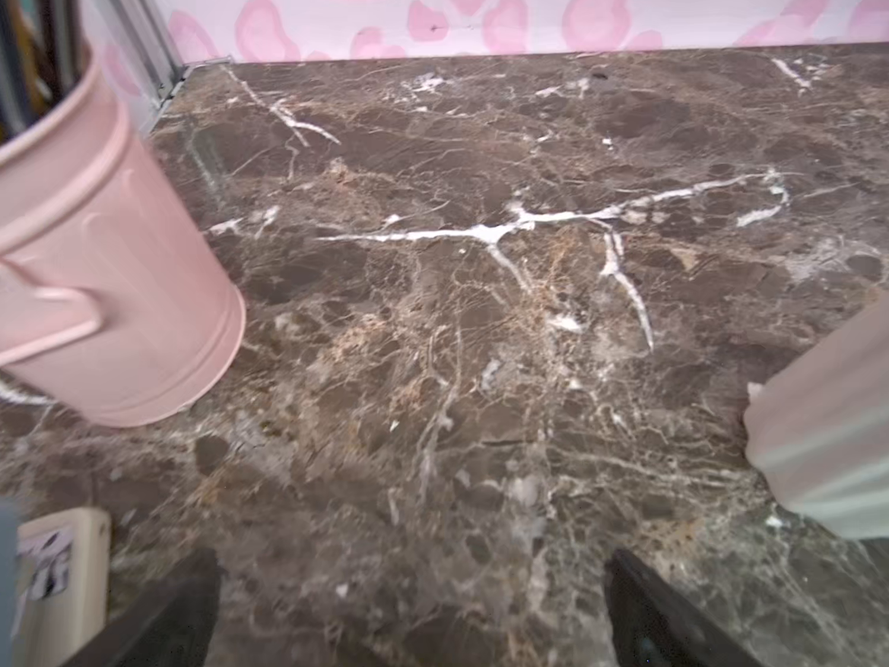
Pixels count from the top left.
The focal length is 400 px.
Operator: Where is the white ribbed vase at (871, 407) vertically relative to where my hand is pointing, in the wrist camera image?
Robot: up 1.0 inches
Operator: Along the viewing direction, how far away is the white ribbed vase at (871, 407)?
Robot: approximately 4.3 inches
